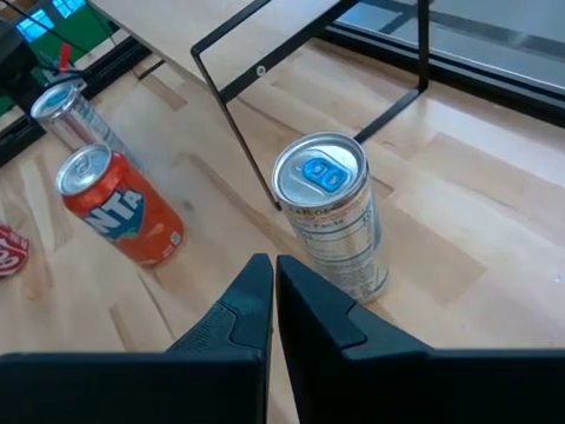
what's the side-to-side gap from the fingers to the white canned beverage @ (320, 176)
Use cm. 2.9 centimetres to the right
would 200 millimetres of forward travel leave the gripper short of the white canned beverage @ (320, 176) no
